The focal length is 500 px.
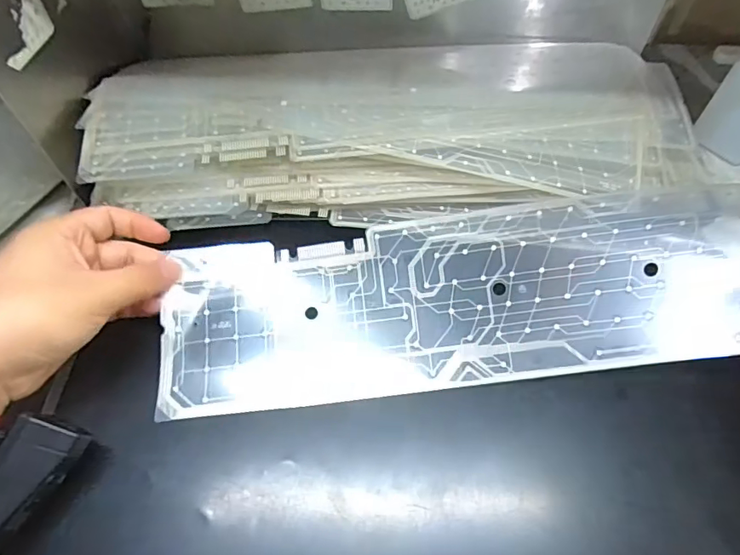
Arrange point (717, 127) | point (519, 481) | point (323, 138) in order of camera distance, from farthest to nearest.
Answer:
point (717, 127) → point (323, 138) → point (519, 481)

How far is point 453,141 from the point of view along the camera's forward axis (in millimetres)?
360

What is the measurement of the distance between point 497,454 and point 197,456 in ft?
0.581

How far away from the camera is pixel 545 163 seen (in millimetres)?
352

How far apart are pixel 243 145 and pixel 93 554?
26.1cm

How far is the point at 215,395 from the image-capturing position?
322mm

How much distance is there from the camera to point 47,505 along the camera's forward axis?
28.6cm

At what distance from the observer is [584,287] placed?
0.309 metres

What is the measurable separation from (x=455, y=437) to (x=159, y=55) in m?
0.428

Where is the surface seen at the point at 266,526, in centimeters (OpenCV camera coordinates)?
(-5.6, 13.6, 27.6)

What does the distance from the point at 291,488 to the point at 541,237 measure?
0.214 meters

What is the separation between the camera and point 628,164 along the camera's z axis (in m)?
0.351

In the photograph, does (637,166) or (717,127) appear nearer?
(637,166)

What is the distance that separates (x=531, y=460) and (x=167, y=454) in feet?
0.702

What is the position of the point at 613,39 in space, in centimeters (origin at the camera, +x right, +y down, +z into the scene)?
(22.6, -22.0, 44.5)

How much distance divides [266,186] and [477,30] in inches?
9.55

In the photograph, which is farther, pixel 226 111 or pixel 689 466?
pixel 226 111

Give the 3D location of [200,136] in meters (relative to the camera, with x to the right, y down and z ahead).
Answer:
(-0.120, -0.101, 0.365)

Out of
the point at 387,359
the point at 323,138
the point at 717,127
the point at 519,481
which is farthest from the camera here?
the point at 717,127

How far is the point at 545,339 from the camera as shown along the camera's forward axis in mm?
315

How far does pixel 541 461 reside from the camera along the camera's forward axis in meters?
0.288

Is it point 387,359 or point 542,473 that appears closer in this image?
point 542,473

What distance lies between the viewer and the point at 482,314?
0.322 m
